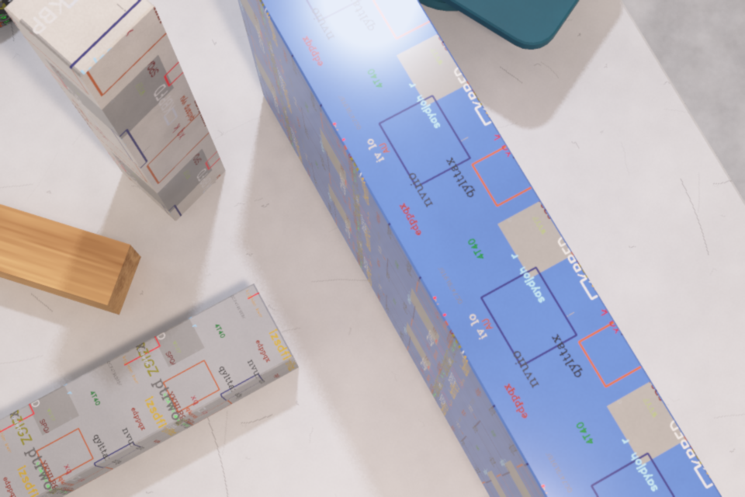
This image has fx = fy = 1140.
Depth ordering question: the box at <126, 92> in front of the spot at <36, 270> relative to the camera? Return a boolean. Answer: True
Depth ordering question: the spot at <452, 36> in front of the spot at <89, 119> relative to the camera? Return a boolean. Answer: False
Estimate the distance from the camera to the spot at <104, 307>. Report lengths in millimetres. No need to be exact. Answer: 612 mm
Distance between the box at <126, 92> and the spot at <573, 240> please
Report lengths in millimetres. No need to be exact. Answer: 273 mm
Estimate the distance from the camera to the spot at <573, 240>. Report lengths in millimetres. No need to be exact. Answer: 635 mm
